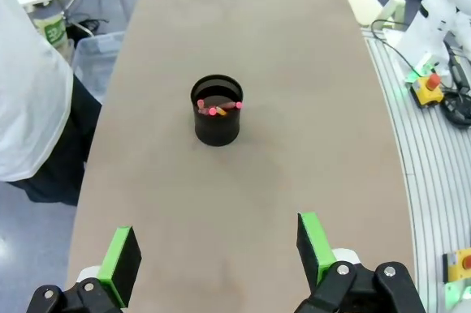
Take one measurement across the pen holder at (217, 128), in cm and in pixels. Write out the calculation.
Physical span ≈ 12.1 cm
Edge pixels: (216, 75), (216, 145)
Span in pixels = 145 − 75 = 70 px
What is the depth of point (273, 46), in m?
0.635
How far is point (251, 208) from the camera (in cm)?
47.1
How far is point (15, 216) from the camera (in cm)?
139.6
